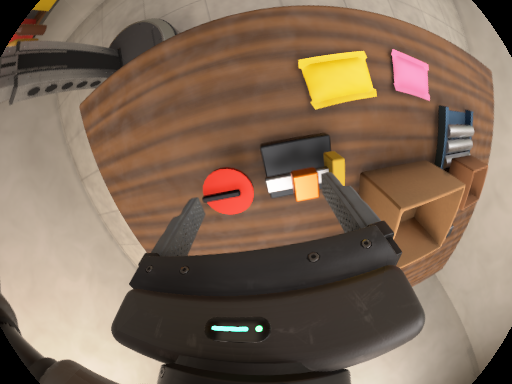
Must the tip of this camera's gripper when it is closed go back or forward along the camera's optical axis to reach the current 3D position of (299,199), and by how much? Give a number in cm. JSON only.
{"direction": "forward", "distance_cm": 8.1}

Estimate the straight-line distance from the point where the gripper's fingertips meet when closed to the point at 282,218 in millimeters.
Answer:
229

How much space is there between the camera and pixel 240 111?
26.9cm

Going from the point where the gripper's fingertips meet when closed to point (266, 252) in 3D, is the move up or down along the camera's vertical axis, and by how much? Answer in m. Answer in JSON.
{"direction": "down", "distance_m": 0.020}

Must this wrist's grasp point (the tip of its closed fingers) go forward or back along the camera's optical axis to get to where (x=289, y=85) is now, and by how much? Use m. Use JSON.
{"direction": "forward", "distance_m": 0.092}

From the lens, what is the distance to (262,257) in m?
0.06

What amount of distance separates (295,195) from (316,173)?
41mm

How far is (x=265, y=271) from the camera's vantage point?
0.06 meters

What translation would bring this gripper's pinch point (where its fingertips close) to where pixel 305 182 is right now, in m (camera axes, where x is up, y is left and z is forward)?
(0.015, -0.061, 0.068)

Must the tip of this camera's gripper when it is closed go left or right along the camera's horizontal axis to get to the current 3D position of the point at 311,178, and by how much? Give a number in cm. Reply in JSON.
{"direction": "right", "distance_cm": 6.9}

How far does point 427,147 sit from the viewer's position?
10.56 inches

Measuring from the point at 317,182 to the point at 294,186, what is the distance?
0.103 feet

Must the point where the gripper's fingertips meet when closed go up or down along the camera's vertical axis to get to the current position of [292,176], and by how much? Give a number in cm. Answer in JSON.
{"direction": "up", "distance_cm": 2.3}

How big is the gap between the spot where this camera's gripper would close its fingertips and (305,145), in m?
0.16

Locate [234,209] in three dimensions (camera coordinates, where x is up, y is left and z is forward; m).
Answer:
(-0.028, 0.035, 0.279)

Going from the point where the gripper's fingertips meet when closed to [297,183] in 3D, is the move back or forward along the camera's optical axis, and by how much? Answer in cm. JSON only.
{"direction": "forward", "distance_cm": 6.9}

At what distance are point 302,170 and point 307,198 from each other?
0.04m

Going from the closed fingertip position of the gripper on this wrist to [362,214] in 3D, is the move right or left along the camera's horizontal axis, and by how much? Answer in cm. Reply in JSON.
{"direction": "right", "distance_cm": 5.6}

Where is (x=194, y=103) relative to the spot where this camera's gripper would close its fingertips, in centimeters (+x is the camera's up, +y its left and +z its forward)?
(15.6, 10.9, 10.9)

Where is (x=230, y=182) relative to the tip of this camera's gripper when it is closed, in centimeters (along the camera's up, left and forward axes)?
(1.7, 4.1, 10.4)
